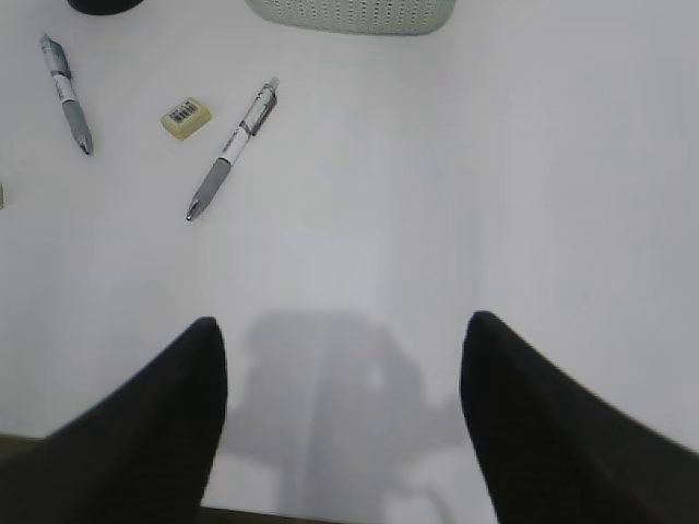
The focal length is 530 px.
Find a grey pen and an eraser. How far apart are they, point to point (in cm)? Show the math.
Grey pen: at (232, 147), depth ~ 40.4 cm
Eraser: at (187, 116), depth ~ 41.5 cm
Difference in the image plane ~ 4.5 cm
Depth difference = 41.5 - 40.4 = 1.1 cm
Straight-line distance = sqrt(difference in the image plane**2 + depth difference**2) = sqrt(4.5**2 + 1.1**2) = 4.6 cm
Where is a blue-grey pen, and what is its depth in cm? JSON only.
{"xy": [66, 92], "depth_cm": 42.8}
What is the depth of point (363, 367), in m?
0.333
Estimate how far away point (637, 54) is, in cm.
46.6
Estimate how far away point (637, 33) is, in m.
0.479
